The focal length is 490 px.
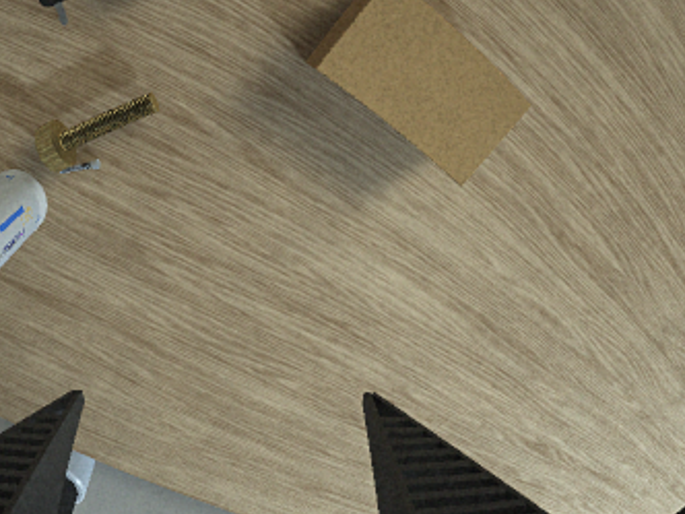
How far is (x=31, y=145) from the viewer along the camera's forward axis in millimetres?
327

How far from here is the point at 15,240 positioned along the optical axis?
11.64 inches

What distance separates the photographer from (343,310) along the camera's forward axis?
435 mm

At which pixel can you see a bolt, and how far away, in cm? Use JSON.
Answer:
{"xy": [62, 141], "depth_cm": 30.8}

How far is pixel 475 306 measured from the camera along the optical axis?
0.452 meters

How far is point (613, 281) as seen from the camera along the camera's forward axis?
463mm

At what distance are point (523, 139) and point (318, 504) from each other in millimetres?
471

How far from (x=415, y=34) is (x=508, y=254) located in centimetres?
22.7

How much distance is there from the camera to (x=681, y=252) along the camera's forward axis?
45.9 centimetres

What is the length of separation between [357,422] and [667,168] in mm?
412

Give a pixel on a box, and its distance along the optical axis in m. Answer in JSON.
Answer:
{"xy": [419, 77], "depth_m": 0.288}

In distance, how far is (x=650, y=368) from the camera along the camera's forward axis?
20.90 inches

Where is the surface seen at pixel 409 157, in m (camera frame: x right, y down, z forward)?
(0.053, -0.078, 0.382)

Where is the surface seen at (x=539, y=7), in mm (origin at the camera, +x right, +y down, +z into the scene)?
(159, -198, 339)

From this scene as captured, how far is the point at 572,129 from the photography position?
38.7 cm
